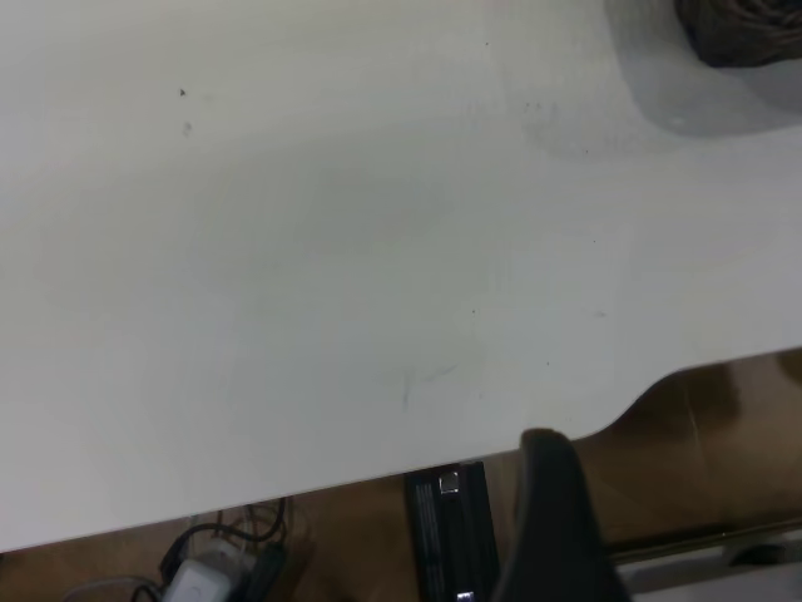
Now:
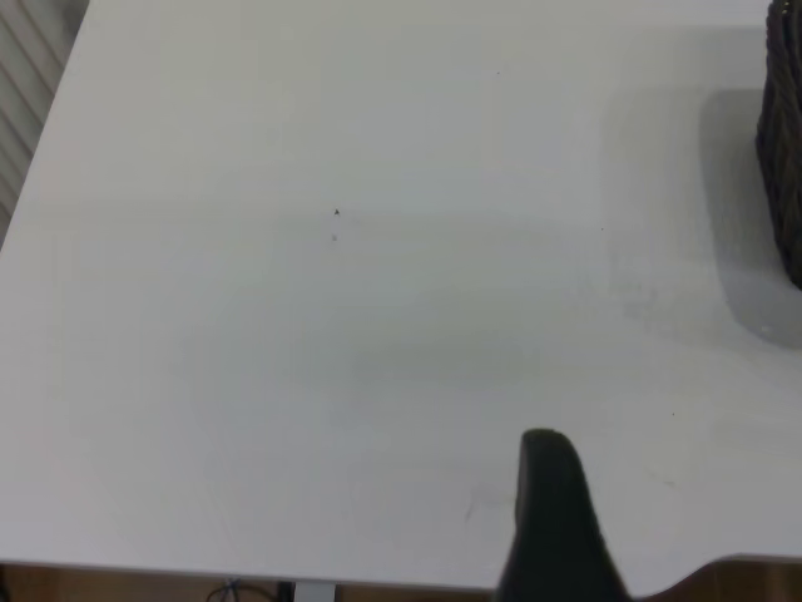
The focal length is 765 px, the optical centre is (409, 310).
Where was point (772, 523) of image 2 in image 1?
[706, 329]
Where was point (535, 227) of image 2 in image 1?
[412, 56]
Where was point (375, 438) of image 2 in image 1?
[290, 340]
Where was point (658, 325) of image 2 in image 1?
[564, 143]
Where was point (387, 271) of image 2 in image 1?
[258, 147]
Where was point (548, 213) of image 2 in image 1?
[423, 35]
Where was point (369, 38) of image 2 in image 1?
out of view
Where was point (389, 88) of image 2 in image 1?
out of view
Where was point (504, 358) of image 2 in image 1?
[407, 219]
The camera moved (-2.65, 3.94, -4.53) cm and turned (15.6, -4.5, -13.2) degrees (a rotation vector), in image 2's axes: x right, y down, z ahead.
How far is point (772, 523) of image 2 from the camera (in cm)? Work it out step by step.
Match in image 1: (706, 329)
Lens distortion: small
With the camera's turn undone = (706, 329) rotated by (-15.6, 4.5, 13.2) degrees = (759, 630)
Shift in y = 630 - 523 = 107 px
Pixels from centre = 630 - 310 = 320 px
Depth = (focal length × move down - pixels from centre × move ahead) / shift = (765 × 3.94 - 320 × (-4.53)) / 107 = (3014.1 - (-1449.6)) / 107 = 4463.7 / 107 = 41.7 cm
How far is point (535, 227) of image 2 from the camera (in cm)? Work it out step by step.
Match in image 1: (412, 56)
Lens distortion: small
With the camera's turn undone = (412, 56) rotated by (-15.6, 4.5, 13.2) degrees = (503, 284)
Shift in y = 284 - 227 = 57 px
Pixels from centre = 284 - 310 = -26 px
Depth = (focal length × move down - pixels from centre × move ahead) / shift = (765 × 3.94 - (-26) × (-4.53)) / 57 = (3014.1 - 117.78) / 57 = 2896.32 / 57 = 50.8 cm
